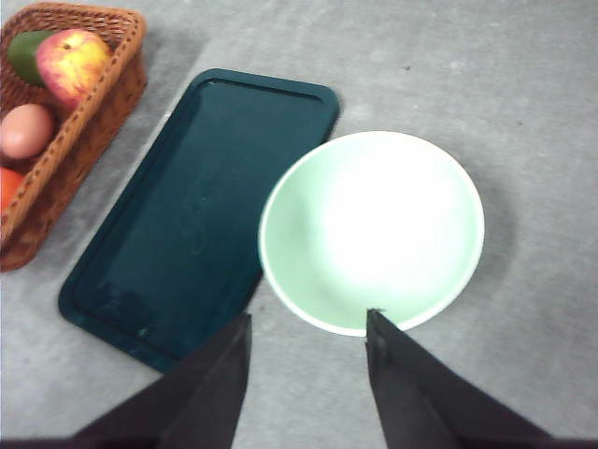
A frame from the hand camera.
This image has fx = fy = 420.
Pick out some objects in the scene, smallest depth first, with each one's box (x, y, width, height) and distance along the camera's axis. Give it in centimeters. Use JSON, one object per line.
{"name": "light green plate", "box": [259, 131, 225, 205], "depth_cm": 31.9}
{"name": "dark green tray", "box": [59, 69, 279, 302], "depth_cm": 34.8}
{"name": "orange red fruit", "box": [0, 167, 23, 46], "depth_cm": 37.4}
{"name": "brown wicker basket", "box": [0, 3, 147, 268], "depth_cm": 37.4}
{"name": "brown egg", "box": [0, 104, 54, 55], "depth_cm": 41.1}
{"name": "green avocado", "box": [7, 30, 48, 56], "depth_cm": 41.7}

